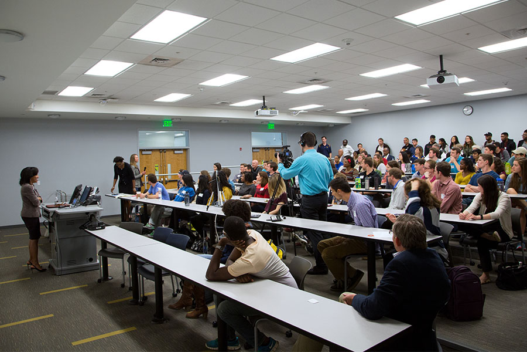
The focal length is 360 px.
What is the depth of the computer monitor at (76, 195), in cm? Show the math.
Opposite edges: (81, 183), (72, 205)
Physical size ≈ 40.3 cm
Apparent size = √((81 - 72)² + (205 - 183)²) = 24 px
Distance = focal length · physical size / apparent size = 360 · 40.3 / 24 = 604.5 cm
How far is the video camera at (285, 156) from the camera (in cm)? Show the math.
Opposite edges: (280, 147), (293, 161)
Physical size ≈ 27.0 cm
Apparent size = √((293 - 280)² + (161 - 147)²) = 19 px
Distance = focal length · physical size / apparent size = 360 · 27.0 / 19 = 511.6 cm
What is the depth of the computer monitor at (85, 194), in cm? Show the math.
Opposite edges: (89, 186), (81, 204)
Physical size ≈ 32.3 cm
Apparent size = √((89 - 81)² + (204 - 186)²) = 20 px
Distance = focal length · physical size / apparent size = 360 · 32.3 / 20 = 581.4 cm
